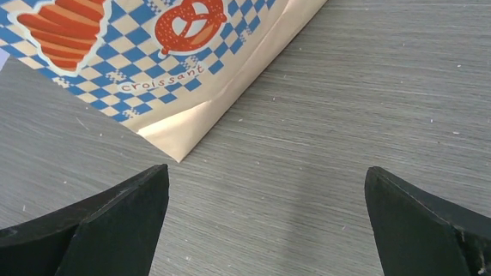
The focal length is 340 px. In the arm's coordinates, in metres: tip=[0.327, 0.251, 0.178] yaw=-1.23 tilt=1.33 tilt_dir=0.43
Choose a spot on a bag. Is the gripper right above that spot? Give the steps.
Bag: pixel (155, 20)
Spot straight below the gripper: (334, 229)
Offset right in the picture ≈ -0.074 m
Offset up in the picture ≈ 0.111 m
Picture right, in the arm's axes = (cos(yaw), sin(yaw)) = (cos(-1.23), sin(-1.23)) = (0.334, -0.942)
Picture up, in the arm's axes = (-sin(yaw), cos(yaw)) = (0.942, 0.334)
Move = offset right * picture right + offset up * picture up = -0.074 * (0.334, -0.942) + 0.111 * (0.942, 0.334) = (0.080, 0.107) m
New position = tip + move = (0.327, 0.251) + (0.080, 0.107) = (0.407, 0.358) m
Length of the move = sqrt(0.080^2 + 0.107^2) = 0.134 m
Lined up (within 0.02 m)? 0.134 >= 0.02, so no
